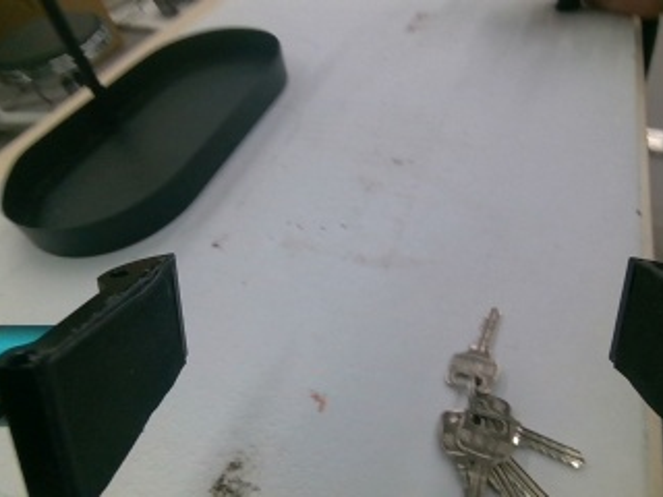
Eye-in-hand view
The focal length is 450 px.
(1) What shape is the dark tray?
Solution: The tray is a long oval with rounded ends and a low rim.
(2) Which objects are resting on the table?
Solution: A dark tray and a bunch of keys
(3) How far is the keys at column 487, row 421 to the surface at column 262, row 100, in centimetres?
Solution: 32.3
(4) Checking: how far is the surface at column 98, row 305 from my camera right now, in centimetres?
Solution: 7.1
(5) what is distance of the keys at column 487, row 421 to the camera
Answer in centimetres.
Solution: 19.7
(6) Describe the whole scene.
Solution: A pale, stained tabletop holds a dark, shallow tray at the upper left and a bunch of metal keys at the lower right. Two black gripper fingers reach in from the left and right edges. The background past the table is blurry.
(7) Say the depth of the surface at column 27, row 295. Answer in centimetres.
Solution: 30.7
